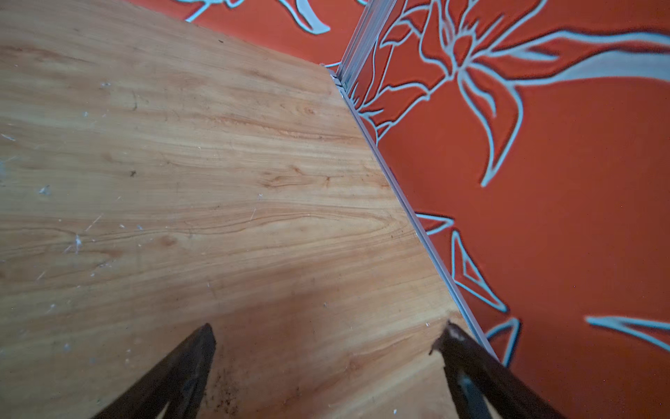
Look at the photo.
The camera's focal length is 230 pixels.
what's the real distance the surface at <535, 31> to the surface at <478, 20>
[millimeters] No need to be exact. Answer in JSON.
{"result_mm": 74}
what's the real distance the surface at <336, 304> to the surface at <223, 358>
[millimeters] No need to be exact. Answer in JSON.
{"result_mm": 88}
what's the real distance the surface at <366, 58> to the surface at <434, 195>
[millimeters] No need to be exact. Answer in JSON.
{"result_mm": 311}
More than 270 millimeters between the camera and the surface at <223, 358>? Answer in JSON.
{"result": false}
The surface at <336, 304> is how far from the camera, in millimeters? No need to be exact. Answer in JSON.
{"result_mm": 196}
